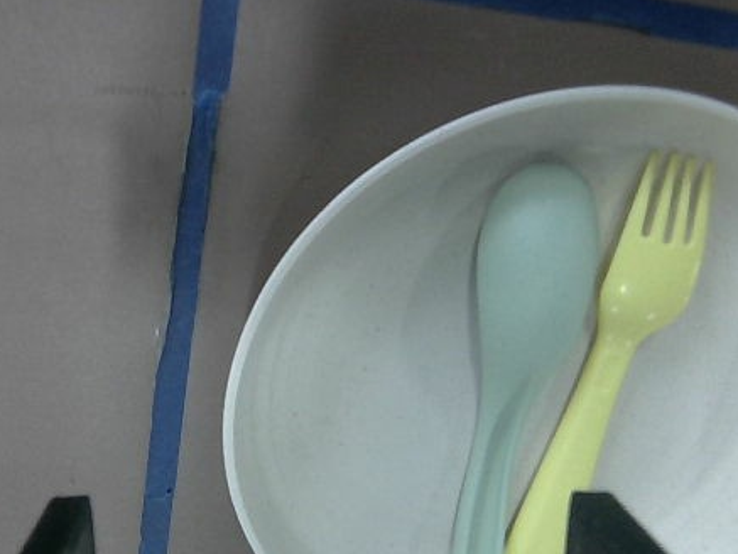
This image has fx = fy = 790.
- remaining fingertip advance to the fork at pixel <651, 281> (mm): 80
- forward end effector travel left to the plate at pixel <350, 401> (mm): 100
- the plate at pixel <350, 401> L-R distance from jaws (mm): 12 right
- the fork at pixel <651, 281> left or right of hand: right
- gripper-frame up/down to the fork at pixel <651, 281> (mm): 35 up
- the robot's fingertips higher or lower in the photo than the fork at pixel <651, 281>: lower
